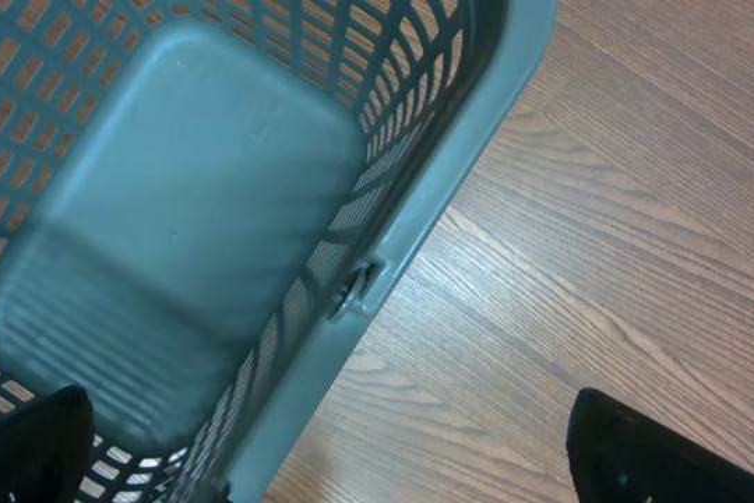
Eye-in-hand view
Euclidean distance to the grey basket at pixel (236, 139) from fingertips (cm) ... 36.0
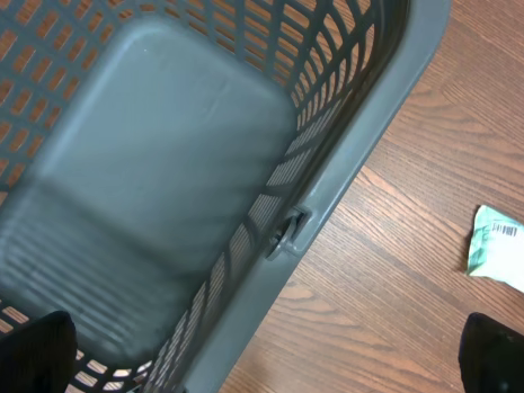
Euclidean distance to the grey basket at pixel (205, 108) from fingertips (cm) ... 35.8
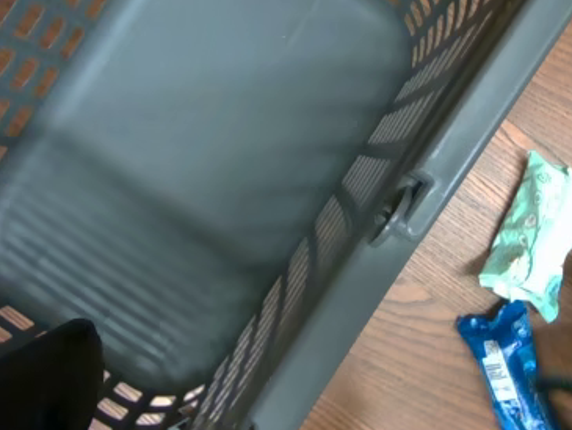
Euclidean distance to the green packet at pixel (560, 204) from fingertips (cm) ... 34.6
